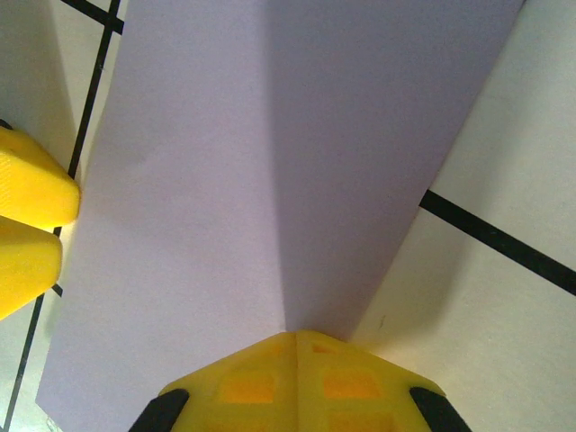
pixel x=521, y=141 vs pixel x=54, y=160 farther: Pixel x=54, y=160.
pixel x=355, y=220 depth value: 0.08 m.
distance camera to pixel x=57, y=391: 0.15 m.
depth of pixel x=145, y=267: 0.12 m.
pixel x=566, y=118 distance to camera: 0.06 m.
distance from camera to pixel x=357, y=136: 0.08 m.
